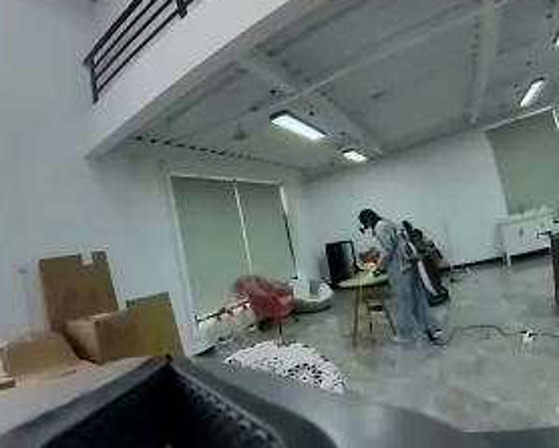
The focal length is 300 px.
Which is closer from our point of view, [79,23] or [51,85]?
[51,85]

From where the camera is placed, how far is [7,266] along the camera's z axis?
1.851 meters

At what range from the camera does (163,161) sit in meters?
3.634

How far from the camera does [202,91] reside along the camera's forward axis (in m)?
2.648

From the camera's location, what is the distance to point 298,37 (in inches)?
88.53

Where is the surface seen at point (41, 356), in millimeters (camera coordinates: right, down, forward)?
(-1496, 934, 1510)

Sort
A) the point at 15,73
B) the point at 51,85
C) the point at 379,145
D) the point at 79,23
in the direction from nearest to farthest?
1. the point at 15,73
2. the point at 51,85
3. the point at 79,23
4. the point at 379,145

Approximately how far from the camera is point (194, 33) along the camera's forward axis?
5.962 feet

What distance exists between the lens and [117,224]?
2.905 meters

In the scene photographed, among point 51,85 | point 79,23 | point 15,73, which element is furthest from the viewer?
point 79,23

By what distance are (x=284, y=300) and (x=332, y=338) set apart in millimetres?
975

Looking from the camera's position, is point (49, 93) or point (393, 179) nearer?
point (49, 93)

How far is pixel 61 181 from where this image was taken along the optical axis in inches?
94.31

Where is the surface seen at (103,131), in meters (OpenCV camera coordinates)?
(-1.608, -0.885, 2.437)

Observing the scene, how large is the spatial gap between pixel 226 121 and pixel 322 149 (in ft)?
7.749

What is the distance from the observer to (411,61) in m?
3.048

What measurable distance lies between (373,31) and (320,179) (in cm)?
384.1

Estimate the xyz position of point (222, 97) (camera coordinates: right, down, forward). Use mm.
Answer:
(-517, -1259, 2850)

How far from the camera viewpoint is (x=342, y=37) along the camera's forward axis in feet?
7.788

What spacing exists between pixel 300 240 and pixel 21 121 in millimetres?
5125

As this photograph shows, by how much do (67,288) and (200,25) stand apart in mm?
2347

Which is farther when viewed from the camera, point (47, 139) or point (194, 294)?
point (194, 294)

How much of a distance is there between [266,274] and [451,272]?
10.478 feet
